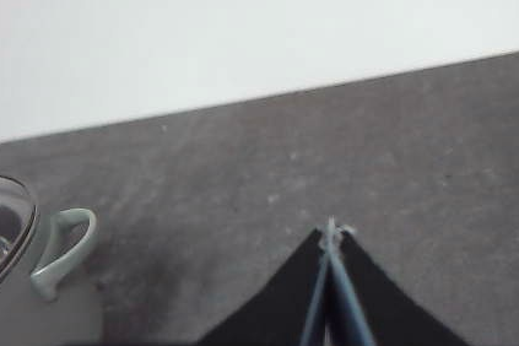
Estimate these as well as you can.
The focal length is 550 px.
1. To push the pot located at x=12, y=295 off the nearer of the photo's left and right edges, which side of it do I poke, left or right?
right
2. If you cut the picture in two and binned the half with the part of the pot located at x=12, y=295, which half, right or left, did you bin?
left
